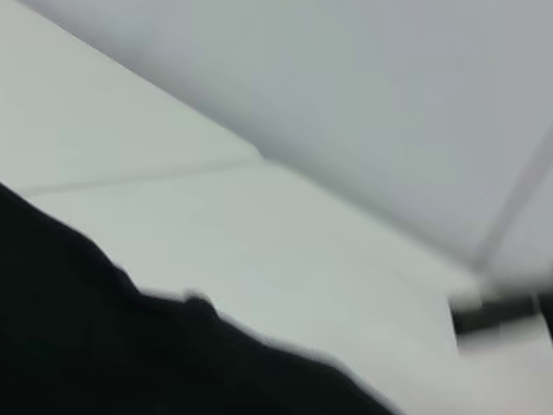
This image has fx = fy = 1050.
From the lens, point (548,353) is about 74.9 cm away.
The camera sees point (310,403) at a depth of 49.1 cm.
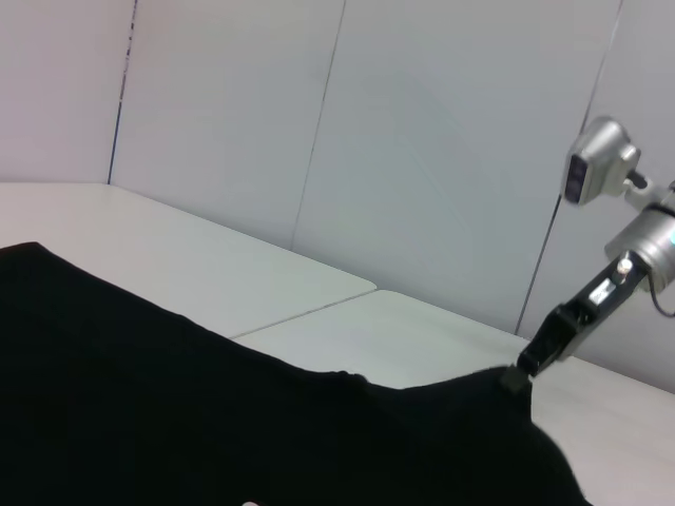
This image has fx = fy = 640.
From the lens, the table near (317,307) is about 76.2 cm away.
The camera sees point (151,399) at a depth of 45.7 cm.
